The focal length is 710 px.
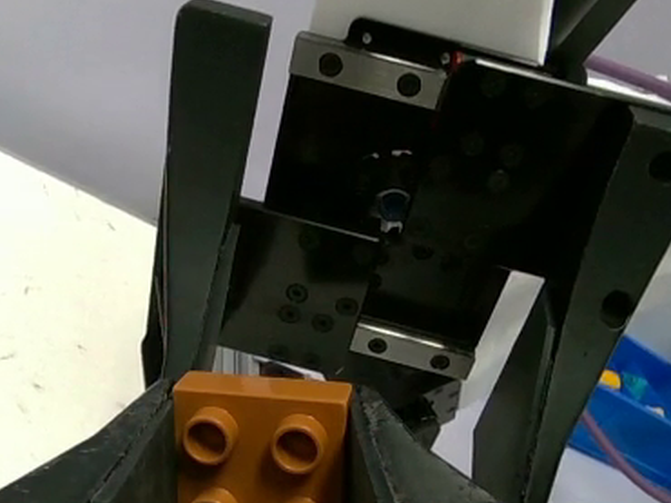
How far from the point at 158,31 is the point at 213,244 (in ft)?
1.58

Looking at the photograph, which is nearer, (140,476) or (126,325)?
(140,476)

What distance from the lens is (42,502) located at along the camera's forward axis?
79mm

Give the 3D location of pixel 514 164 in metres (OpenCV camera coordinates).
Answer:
(0.044, -0.021, 0.182)

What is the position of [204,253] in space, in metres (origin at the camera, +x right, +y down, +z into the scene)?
(-0.030, 0.001, 0.164)

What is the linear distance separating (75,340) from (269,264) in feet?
1.05

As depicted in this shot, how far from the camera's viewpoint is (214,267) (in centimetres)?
16.4

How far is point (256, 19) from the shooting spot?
16.1cm

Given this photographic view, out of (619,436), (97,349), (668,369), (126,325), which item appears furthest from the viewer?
(668,369)

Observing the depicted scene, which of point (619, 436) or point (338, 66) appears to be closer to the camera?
point (338, 66)

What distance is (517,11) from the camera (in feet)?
0.57

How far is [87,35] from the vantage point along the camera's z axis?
59.0 centimetres

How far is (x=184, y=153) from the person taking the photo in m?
0.17

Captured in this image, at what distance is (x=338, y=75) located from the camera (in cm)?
17.9

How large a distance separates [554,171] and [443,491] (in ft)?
0.38

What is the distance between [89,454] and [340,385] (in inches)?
1.88

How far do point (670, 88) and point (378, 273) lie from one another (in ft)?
0.82

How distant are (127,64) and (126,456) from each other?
561 mm

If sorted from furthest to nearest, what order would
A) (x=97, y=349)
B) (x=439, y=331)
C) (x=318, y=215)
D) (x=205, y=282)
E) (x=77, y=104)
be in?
(x=77, y=104), (x=97, y=349), (x=439, y=331), (x=318, y=215), (x=205, y=282)

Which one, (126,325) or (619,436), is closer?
(126,325)

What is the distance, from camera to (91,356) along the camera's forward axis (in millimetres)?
467

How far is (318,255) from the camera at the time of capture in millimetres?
195

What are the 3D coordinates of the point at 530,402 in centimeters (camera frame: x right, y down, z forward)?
(4.5, 3.5, 16.7)
